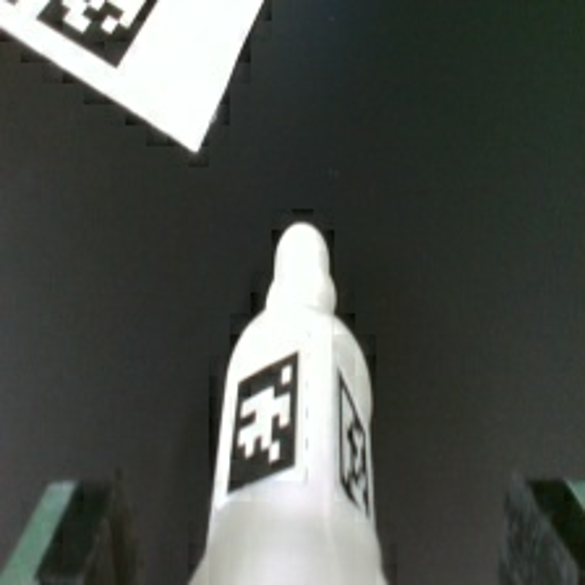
Camera distance of pixel [194, 549]? Tell me briefly.
5 inches.

What's the range from the camera to pixel [426, 403]? Answer in a sentence.
Its depth is about 6 inches.

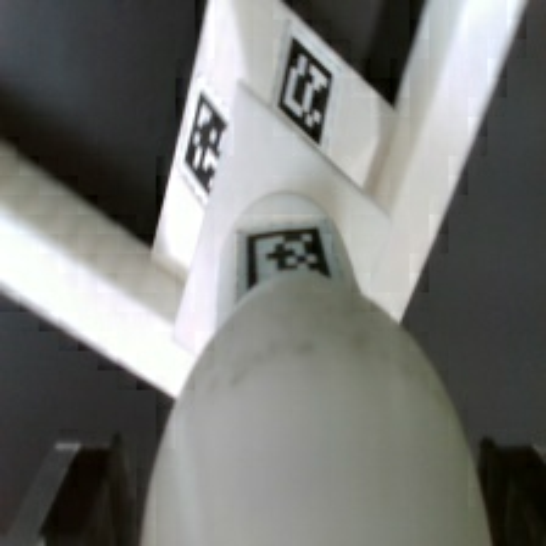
Camera distance of pixel [410, 215]? Tell me briefly.
6 inches.

What's the range from the camera to pixel [517, 210]? Answer in a sentence.
Its depth is about 8 inches.

